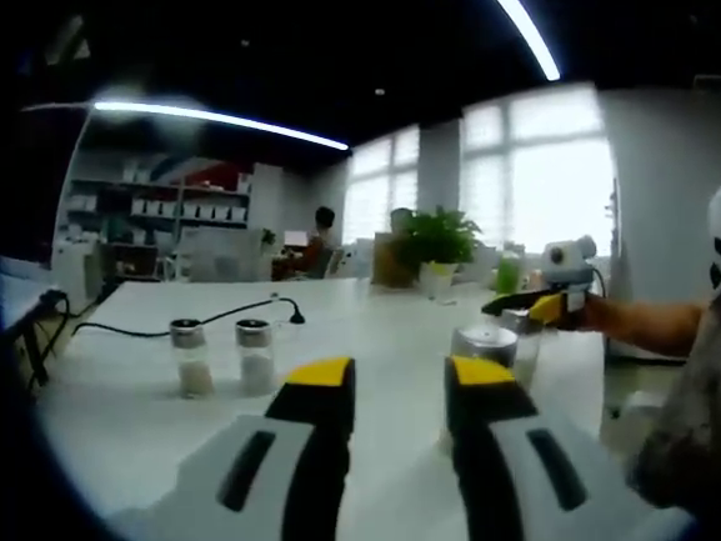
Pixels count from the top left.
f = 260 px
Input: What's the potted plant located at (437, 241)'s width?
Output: It measures about 334 mm.
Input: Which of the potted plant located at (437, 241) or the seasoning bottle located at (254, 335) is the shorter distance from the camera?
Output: That's the seasoning bottle.
